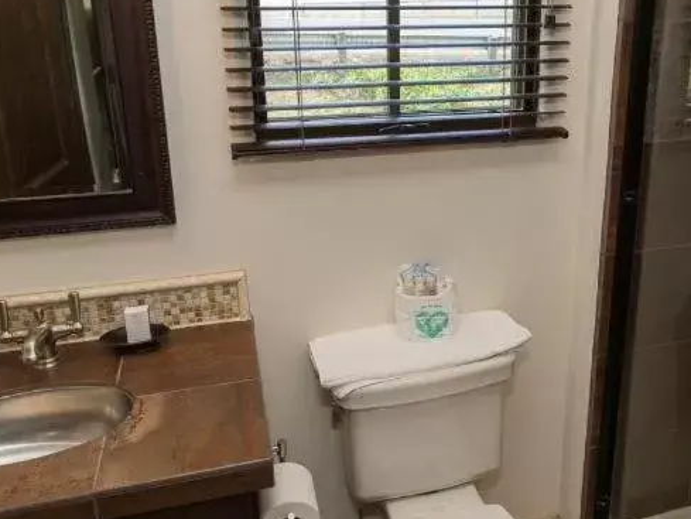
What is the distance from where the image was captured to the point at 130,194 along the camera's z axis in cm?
155

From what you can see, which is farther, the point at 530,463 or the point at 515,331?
the point at 530,463

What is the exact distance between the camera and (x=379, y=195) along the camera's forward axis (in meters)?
1.65

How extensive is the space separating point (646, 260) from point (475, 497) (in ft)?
2.47

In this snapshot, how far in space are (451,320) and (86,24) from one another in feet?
3.30

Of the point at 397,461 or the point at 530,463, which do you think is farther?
the point at 530,463

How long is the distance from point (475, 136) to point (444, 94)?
0.40ft

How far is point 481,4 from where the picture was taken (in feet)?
4.98

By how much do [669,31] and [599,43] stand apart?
0.20 m

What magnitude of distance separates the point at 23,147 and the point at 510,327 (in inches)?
44.9

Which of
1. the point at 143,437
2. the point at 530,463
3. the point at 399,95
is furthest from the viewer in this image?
the point at 530,463

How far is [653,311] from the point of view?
72.9 inches

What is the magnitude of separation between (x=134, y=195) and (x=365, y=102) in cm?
53

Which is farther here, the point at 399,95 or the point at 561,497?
the point at 561,497

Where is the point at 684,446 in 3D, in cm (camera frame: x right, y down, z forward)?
(100, 55, 199)

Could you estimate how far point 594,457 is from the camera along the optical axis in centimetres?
199

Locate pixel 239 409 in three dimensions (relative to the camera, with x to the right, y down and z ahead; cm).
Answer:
(-18, 27, 135)

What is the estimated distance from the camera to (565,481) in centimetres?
206

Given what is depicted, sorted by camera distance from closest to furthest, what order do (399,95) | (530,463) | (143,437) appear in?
(143,437)
(399,95)
(530,463)

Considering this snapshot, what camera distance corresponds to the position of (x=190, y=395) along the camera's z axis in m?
1.40

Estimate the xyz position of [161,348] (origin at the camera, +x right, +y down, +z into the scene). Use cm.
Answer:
(-38, 18, 158)

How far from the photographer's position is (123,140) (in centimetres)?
151

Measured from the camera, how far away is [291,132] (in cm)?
158
